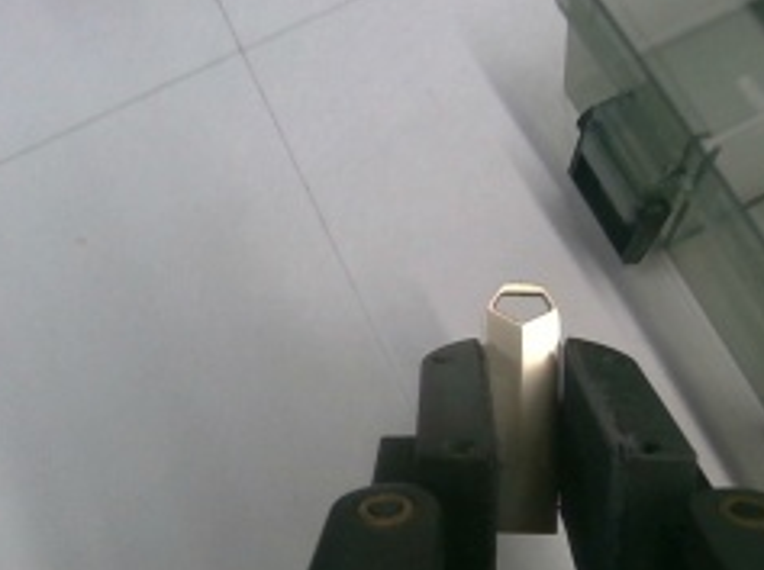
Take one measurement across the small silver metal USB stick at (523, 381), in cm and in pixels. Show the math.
Real size ~ 3.3 cm
Edges: (523, 285), (523, 532)
Size in the image = 532 - 285 = 247 px
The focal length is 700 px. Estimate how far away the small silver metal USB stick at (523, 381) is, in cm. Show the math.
Distance from the camera = focal length * real size / size in the image = 700 * 3.3 / 247 = 9.4 cm
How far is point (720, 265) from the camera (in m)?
0.127
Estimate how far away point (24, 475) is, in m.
0.159
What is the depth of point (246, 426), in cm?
15.8
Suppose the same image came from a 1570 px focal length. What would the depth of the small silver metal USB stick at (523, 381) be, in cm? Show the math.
Distance from the camera = focal length * real size / size in the image = 1570 * 3.3 / 247 = 21.0 cm
